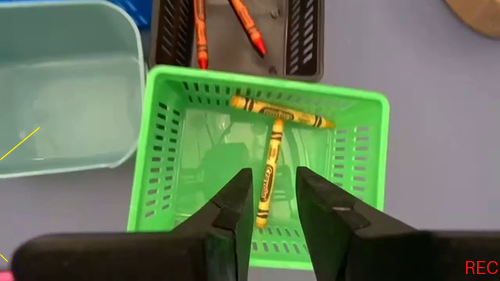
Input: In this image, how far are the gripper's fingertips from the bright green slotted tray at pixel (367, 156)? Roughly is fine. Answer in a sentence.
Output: The bright green slotted tray at pixel (367, 156) lies roughly 4 in from the fingertips.
